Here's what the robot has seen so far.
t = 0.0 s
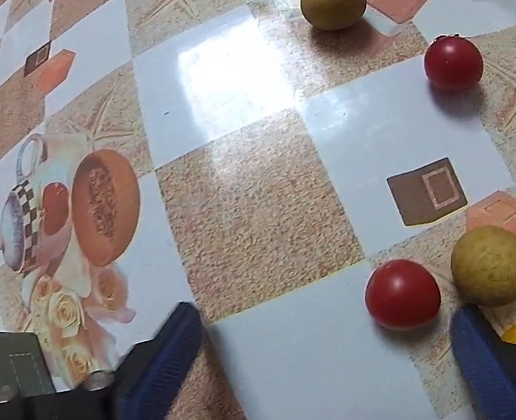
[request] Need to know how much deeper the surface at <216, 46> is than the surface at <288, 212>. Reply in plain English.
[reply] The distance from the camera to the surface at <216, 46> minus the distance to the surface at <288, 212> comes out to 2.6 centimetres.
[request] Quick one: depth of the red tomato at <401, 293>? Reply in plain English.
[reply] The red tomato at <401, 293> has a depth from the camera of 10.0 centimetres.
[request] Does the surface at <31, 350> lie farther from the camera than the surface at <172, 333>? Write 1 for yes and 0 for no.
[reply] 1
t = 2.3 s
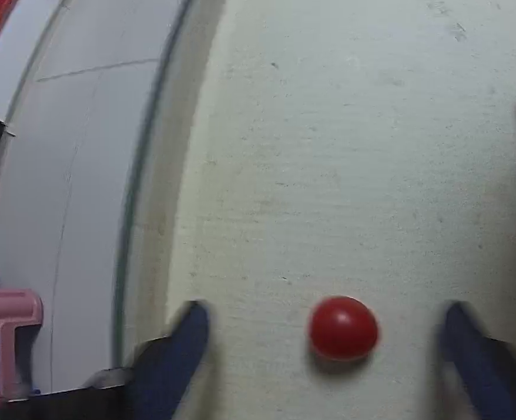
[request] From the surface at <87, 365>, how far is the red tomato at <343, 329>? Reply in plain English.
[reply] The Euclidean distance from the surface at <87, 365> to the red tomato at <343, 329> measures 97.0 centimetres.
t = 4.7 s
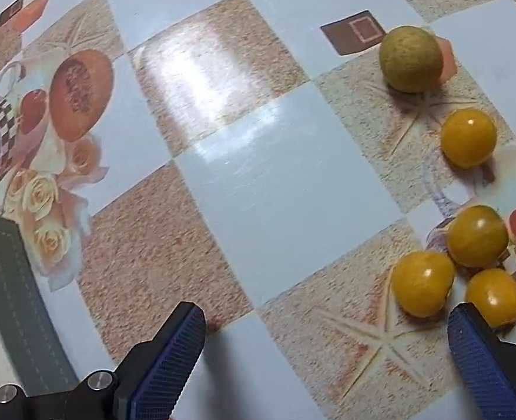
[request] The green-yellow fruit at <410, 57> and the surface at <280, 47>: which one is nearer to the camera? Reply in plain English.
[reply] Between the surface at <280, 47> and the green-yellow fruit at <410, 57>, the nearer to the camera turns out to be the green-yellow fruit at <410, 57>.
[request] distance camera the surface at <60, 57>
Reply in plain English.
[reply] The distance between the lens and the surface at <60, 57> is 17.0 centimetres.
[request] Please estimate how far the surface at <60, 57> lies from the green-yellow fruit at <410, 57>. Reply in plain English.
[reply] As the crow flies, the surface at <60, 57> to the green-yellow fruit at <410, 57> is 18.0 centimetres.
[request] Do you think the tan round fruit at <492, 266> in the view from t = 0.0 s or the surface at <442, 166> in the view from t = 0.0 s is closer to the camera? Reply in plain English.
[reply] The nearer to the camera, of the tan round fruit at <492, 266> in the view from t = 0.0 s and the surface at <442, 166> in the view from t = 0.0 s, is the tan round fruit at <492, 266> in the view from t = 0.0 s.
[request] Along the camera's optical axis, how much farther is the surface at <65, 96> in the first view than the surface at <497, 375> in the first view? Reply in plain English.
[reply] The distance from the camera to the surface at <65, 96> in the first view minus the distance to the surface at <497, 375> in the first view comes out to 11.3 centimetres.
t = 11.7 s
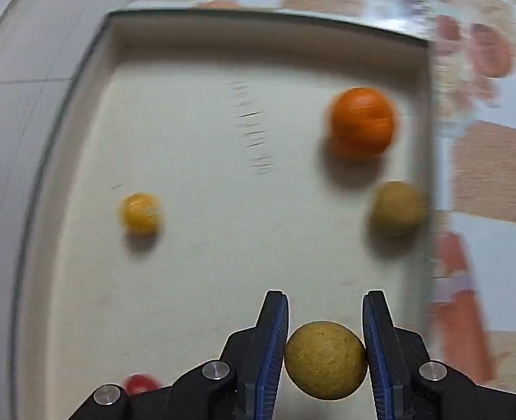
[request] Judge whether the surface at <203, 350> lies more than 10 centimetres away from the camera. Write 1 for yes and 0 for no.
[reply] 1
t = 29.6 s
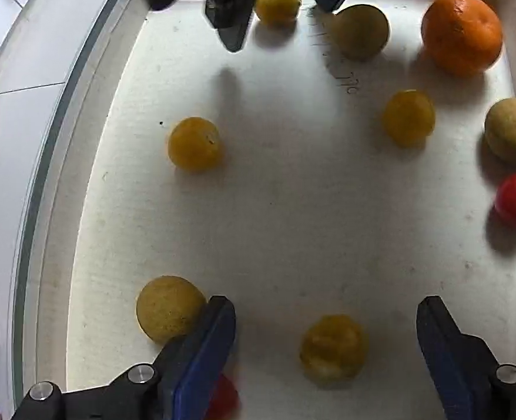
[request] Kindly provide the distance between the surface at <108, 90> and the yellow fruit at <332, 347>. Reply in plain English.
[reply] The estimated distance from the yellow fruit at <332, 347> to the surface at <108, 90> is 16.0 centimetres.
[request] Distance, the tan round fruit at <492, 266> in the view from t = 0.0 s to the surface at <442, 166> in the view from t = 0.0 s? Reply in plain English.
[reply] The distance of the tan round fruit at <492, 266> in the view from t = 0.0 s from the surface at <442, 166> in the view from t = 0.0 s is about 4.5 centimetres.
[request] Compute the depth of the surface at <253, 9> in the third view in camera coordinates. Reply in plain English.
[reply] Seen from the camera, the surface at <253, 9> in the third view lies at a depth of 15.5 centimetres.
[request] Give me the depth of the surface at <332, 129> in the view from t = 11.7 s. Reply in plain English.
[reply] The surface at <332, 129> in the view from t = 11.7 s lies at roughly 17.9 centimetres from the camera.
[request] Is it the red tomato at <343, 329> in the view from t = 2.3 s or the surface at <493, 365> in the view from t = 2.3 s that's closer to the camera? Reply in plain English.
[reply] When the red tomato at <343, 329> in the view from t = 2.3 s and the surface at <493, 365> in the view from t = 2.3 s are compared by distance to the camera, the closer is the surface at <493, 365> in the view from t = 2.3 s.
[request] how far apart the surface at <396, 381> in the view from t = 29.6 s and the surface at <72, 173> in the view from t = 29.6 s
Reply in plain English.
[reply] The distance of the surface at <396, 381> in the view from t = 29.6 s from the surface at <72, 173> in the view from t = 29.6 s is about 16.4 centimetres.
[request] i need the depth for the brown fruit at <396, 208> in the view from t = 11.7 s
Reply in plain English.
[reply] The brown fruit at <396, 208> in the view from t = 11.7 s is at a depth of 16.6 centimetres.
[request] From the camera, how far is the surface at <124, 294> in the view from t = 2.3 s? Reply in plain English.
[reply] The camera is separated from the surface at <124, 294> in the view from t = 2.3 s by 12.3 centimetres.
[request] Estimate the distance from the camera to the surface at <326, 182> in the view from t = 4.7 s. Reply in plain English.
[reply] The surface at <326, 182> in the view from t = 4.7 s sits 13.3 centimetres from the camera.
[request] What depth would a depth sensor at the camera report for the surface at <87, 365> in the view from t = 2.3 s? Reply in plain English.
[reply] The z-distance from the camera to the surface at <87, 365> in the view from t = 2.3 s is 84.8 centimetres.
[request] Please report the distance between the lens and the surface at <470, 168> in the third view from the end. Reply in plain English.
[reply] The distance between the lens and the surface at <470, 168> in the third view from the end is 12.4 centimetres.
